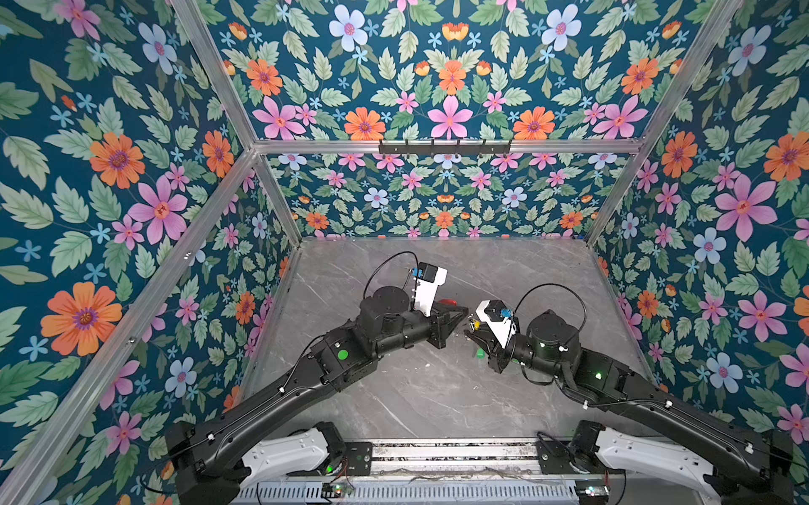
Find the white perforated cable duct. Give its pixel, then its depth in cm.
(282, 491), 71.9 cm
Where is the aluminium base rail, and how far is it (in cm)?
(499, 458), 76.9 cm
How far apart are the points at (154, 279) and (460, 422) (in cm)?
76.9
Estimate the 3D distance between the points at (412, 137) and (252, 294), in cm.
71.0
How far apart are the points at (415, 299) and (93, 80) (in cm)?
66.2
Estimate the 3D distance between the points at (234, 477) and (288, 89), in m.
0.882
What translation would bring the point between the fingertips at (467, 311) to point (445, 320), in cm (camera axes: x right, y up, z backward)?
-4.9, -0.5, 8.4
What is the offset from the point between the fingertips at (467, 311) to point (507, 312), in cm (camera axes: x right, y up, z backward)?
6.0, 0.8, 7.6
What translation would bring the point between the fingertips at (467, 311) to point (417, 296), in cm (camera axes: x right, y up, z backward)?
-9.9, 3.5, 7.0
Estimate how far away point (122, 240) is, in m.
0.572
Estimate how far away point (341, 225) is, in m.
1.220
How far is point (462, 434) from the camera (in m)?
0.795
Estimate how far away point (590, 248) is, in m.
1.266
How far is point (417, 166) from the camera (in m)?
1.028
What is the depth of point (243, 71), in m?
0.800
